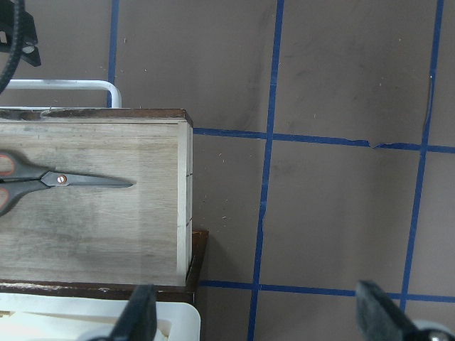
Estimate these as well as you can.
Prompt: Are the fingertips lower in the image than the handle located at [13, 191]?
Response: Yes.

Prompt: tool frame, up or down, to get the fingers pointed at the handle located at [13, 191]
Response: In gripper coordinates, the vertical direction toward the handle located at [13, 191] is up.

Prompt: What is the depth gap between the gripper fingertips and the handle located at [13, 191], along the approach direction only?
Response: The fingertips would draw even with the handle located at [13, 191] after a forward move of 17.0cm.

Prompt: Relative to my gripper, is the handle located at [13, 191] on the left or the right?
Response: The handle located at [13, 191] lies to the gripper's left.

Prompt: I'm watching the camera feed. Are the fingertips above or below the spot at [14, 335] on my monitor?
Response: In the image, the fingertips are above the spot at [14, 335].

